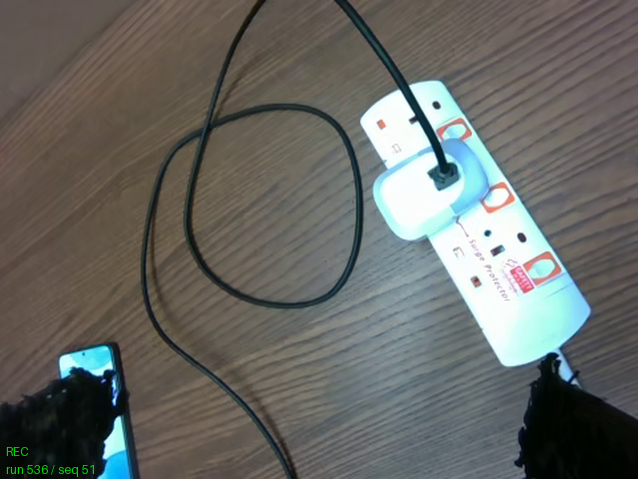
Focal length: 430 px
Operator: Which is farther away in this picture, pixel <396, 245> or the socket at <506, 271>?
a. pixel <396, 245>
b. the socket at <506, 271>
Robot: a
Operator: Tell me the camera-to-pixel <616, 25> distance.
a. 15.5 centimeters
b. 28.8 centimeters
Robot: b
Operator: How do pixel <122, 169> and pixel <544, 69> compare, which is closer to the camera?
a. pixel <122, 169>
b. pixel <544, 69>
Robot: b
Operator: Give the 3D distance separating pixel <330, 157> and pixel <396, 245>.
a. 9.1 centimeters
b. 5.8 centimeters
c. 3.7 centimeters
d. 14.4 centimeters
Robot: a
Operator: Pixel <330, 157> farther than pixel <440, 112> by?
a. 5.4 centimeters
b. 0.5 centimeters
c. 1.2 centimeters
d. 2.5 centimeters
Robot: a
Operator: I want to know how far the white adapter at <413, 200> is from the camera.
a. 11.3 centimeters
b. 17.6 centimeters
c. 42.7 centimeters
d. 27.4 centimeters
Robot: d
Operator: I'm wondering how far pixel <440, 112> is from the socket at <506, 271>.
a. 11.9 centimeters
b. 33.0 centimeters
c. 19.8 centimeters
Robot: a
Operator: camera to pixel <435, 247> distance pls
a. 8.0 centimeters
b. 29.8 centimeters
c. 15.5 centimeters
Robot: b
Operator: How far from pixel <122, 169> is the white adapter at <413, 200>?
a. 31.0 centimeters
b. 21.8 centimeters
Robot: a
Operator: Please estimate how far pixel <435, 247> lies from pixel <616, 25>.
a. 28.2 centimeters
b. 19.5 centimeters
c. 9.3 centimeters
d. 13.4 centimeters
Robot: b
